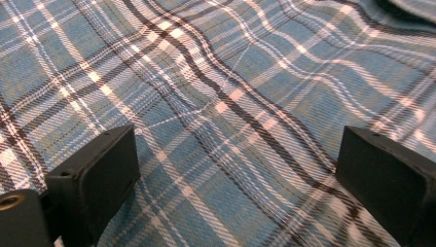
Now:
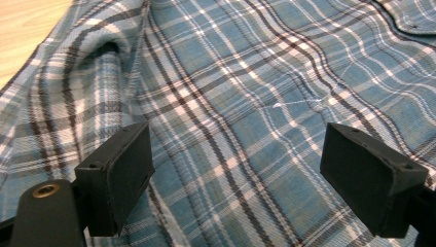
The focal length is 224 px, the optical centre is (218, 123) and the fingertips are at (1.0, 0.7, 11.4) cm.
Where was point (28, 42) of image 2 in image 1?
out of view
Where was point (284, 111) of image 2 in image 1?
[147, 139]
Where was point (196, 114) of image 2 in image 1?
[11, 172]
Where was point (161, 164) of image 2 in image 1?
out of view
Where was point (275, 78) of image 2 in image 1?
[132, 91]
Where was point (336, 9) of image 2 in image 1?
out of view
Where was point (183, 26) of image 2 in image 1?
[8, 33]
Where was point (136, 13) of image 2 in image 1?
out of view
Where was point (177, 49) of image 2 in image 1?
out of view
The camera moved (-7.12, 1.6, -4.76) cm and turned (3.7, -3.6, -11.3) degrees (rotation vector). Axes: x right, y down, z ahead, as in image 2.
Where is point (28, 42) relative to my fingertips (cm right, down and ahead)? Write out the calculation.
Same point in image 1: out of view, so can't triangulate
Estimated depth ≈ 17.1 cm
Right of the camera ≈ -14.7 cm
Down from the camera ≈ -6.3 cm
From the fingertips = (right, down, depth) − fingertips = (-14.7, -6.3, 17.1) − (1.0, 0.7, 11.4) = (-15.7, -7.0, 5.7) cm
Between the fingers? no
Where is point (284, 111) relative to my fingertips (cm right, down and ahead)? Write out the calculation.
Same point in image 1: (147, 139)
Lens distortion: small
With the camera's turn undone = (147, 139) rotated by (-3.7, 3.6, 11.3) degrees = (159, 140)
Shift in x = 159 − 284 = -125 px
Pixels from centre = 159 − 218 = -59 px
Depth = (focal length × move right − pixels from centre × move ahead) / shift = (224 × (-7.12) − (-59) × (-4.76)) / (-125) = (-1594.88 − 280.84) / (-125) = -1875.72 / (-125) = 15.0 cm
Right of the camera = (x − centre x) × depth / focal length = (284 − 218) × 15.0 / 224 = 4.4 cm
Down from the camera = (y − centre y) × depth / focal length = (111 − 123) × 15.0 / 224 = -0.8 cm
From the fingertips = (right, down, depth) − fingertips = (4.4, -0.8, 15.0) − (1.0, 0.7, 11.4) = (3.4, -1.5, 3.6) cm
Between the fingers? no
